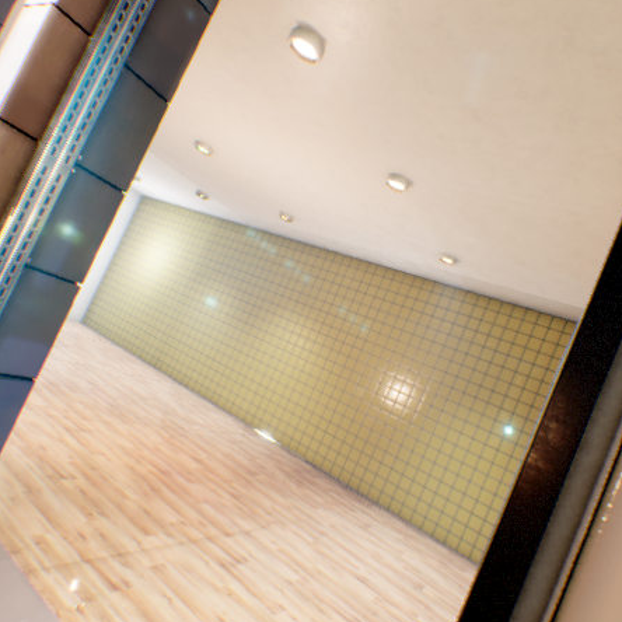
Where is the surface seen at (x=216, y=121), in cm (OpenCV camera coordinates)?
(-120, -248, 625)

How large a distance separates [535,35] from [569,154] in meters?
1.15

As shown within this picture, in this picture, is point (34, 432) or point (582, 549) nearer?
point (582, 549)

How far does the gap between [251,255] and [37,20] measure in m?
9.46

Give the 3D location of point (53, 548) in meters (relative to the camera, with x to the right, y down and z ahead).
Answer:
(-1.94, 1.82, 3.54)

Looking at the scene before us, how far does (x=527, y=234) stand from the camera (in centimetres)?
506

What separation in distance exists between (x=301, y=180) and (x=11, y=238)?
503cm

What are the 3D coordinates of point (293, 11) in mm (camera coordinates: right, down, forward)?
(-103, -2200, 3492)

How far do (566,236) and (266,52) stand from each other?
3501mm

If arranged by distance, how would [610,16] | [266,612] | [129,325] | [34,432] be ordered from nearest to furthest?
1. [610,16]
2. [266,612]
3. [34,432]
4. [129,325]

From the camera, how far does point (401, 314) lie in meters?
9.01

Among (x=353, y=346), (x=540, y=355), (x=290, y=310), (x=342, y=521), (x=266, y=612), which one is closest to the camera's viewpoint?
(x=266, y=612)

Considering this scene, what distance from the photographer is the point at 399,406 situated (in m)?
8.43

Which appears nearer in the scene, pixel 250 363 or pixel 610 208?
pixel 610 208

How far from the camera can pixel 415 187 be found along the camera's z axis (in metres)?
5.28

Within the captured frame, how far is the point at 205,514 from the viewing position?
16.5ft

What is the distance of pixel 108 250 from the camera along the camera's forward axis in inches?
584

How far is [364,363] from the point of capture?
29.9 feet

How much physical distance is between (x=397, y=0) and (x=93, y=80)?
1.88 m

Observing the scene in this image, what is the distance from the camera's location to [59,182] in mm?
2370

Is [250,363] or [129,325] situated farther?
[129,325]

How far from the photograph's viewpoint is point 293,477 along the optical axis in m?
7.68

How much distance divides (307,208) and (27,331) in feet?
20.0
